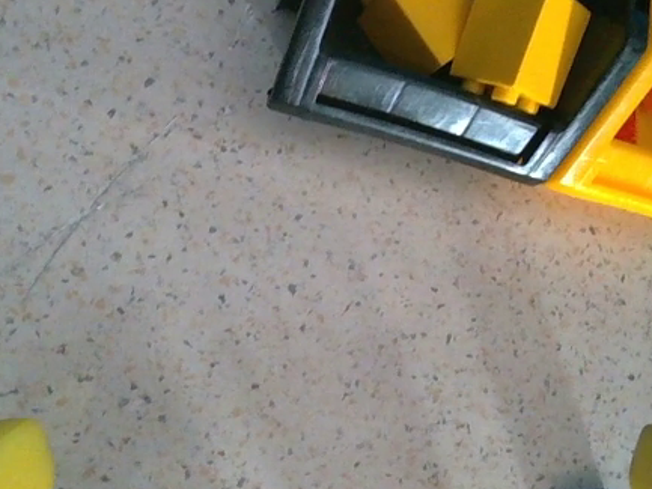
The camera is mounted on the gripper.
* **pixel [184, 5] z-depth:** 23 cm
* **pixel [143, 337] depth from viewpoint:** 21 cm
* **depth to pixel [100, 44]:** 22 cm
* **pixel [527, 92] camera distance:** 22 cm
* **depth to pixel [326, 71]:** 20 cm
